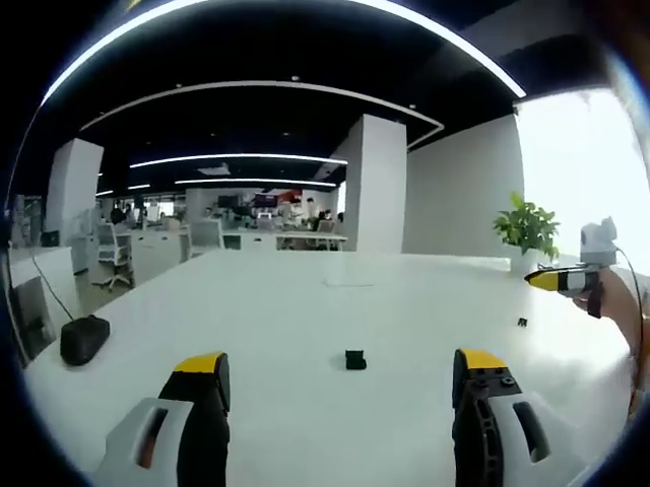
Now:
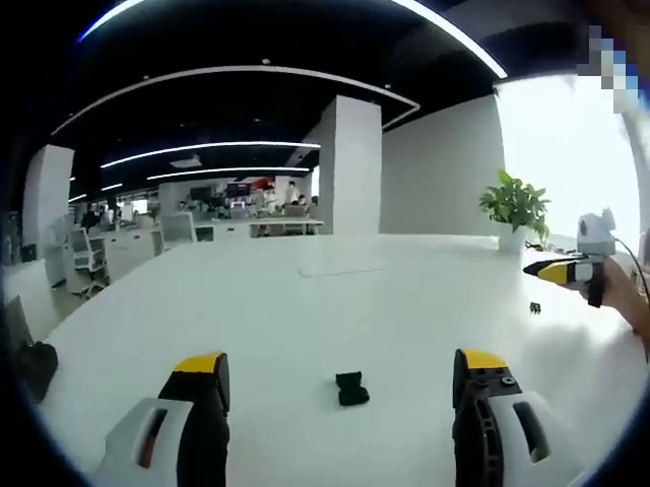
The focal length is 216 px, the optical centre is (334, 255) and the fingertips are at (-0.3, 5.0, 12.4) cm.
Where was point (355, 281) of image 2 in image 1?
[371, 292]
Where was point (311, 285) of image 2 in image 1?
[330, 296]
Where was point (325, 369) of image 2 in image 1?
[334, 367]
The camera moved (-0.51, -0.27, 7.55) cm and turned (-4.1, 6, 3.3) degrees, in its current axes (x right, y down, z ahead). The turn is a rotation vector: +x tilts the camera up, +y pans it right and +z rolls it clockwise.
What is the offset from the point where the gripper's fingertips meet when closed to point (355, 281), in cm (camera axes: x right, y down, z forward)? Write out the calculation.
In image 1: (371, 292)
Lens distortion: small
Without the rotation = (371, 292) rotated by (4.1, -6, -3.3) degrees = (349, 274)
Shift in y = 274 - 281 = -7 px, too small to triangulate
Depth ~ 36.3 cm
Right of the camera = (x - centre x) * depth / focal length = (355 - 334) * 36.3 / 216 = 3.5 cm
Down from the camera = (y - centre y) * depth / focal length = (281 - 255) * 36.3 / 216 = 4.4 cm
Offset = (right, down, depth) - fingertips = (3.5, 4.4, 36.3) - (-0.3, 5.0, 12.4) = (3.8, -0.6, 23.9) cm
Between the fingers? no
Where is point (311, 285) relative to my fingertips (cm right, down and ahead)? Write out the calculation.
In image 1: (330, 296)
Lens distortion: small
Without the rotation = (330, 296) rotated by (4.1, -6, -3.3) degrees = (309, 281)
Shift in y = 281 - 285 = -4 px, too small to triangulate
Depth ~ 33.7 cm
Right of the camera ~ -3.7 cm
Down from the camera ~ 4.8 cm
Offset = (right, down, depth) - fingertips = (-3.7, 4.8, 33.7) - (-0.3, 5.0, 12.4) = (-3.4, -0.2, 21.3) cm
Between the fingers? no
